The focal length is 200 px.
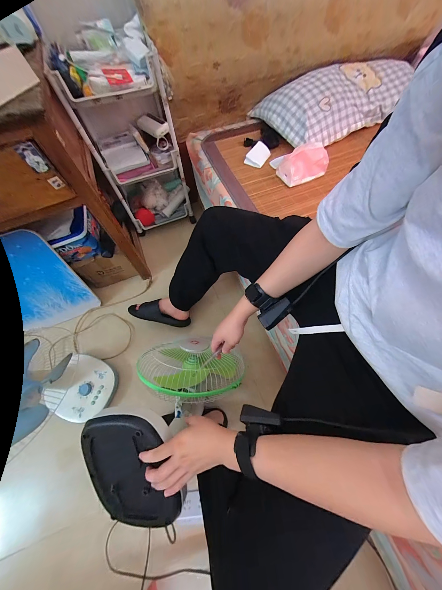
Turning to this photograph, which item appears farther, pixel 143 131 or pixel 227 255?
pixel 143 131

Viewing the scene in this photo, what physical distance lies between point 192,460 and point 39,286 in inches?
31.51

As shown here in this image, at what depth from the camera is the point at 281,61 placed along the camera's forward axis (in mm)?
786

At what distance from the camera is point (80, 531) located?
24.35 inches

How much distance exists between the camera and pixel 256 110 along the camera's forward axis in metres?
0.890

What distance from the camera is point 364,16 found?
734 millimetres

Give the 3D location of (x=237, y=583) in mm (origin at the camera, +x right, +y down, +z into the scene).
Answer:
(23, 396, 279)

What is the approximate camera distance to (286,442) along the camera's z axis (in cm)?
28.4

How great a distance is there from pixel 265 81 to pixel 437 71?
0.929m

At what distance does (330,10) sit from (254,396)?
4.534 feet

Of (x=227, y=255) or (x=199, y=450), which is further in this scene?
(x=227, y=255)

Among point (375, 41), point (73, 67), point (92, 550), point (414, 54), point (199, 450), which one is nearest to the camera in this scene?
point (199, 450)

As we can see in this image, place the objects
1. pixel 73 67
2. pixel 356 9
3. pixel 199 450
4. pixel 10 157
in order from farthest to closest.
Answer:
pixel 356 9
pixel 73 67
pixel 10 157
pixel 199 450

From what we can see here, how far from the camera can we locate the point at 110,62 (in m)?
0.568

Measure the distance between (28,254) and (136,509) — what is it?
77.2cm

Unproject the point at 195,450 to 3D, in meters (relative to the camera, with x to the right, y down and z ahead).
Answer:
(-0.043, 0.259, 0.339)

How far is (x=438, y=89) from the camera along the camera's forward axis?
0.175m

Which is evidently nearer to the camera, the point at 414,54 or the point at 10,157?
the point at 10,157

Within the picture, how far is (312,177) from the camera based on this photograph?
0.704 metres

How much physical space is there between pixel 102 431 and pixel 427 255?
53.7cm

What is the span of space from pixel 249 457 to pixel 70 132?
88.6cm

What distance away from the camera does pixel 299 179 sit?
694mm

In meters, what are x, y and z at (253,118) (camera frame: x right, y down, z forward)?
(0.143, -0.776, 0.894)
